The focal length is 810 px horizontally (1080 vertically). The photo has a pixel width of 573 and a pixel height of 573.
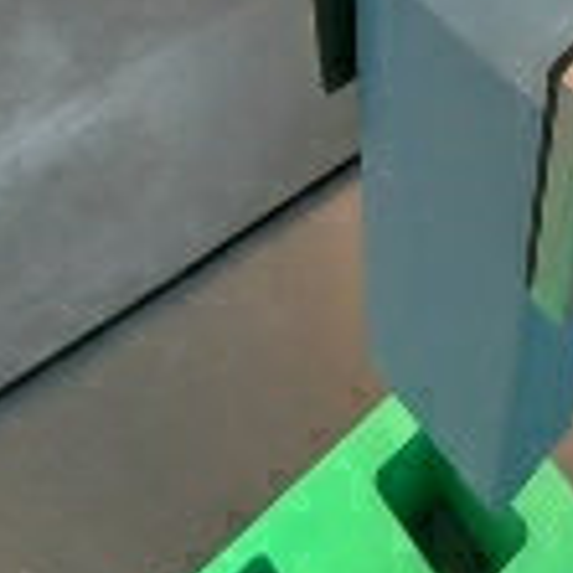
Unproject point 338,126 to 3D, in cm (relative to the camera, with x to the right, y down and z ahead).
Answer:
(2.9, -6.5, 44.1)

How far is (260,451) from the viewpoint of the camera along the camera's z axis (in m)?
0.37

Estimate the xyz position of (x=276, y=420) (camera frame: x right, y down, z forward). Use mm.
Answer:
(-4, 46, 376)

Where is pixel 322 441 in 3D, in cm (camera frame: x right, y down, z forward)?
(1.7, 5.3, 36.6)

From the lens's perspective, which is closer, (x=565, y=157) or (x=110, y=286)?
(x=565, y=157)

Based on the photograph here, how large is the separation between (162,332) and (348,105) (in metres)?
0.14

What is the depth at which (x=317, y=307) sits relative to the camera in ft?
1.33

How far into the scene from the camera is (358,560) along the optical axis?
284mm

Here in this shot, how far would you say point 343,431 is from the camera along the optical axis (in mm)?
368

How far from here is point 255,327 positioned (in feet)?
1.32

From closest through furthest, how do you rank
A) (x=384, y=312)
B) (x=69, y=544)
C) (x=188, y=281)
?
(x=384, y=312), (x=69, y=544), (x=188, y=281)

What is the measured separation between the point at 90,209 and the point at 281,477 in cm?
14.0

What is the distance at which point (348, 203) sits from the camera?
0.43 meters

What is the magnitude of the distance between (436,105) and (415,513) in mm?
220

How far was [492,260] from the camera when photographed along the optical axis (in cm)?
14.4

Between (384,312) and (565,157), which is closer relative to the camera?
(565,157)

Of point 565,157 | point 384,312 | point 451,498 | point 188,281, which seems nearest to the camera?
point 565,157

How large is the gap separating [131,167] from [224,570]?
0.597ft

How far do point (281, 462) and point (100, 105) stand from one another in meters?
0.16

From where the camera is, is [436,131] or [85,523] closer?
[436,131]

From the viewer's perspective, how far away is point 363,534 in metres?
0.29

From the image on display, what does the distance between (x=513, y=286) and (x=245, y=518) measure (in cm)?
23.2

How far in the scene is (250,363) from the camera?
394mm
